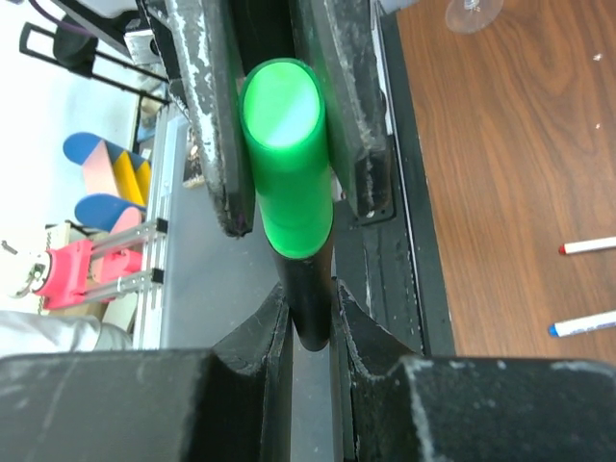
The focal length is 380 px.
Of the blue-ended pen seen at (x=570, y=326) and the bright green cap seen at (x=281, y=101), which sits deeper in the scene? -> blue-ended pen
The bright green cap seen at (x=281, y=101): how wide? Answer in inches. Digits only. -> 0.5
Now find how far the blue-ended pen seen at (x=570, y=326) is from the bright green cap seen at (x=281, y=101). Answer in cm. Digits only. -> 42.2
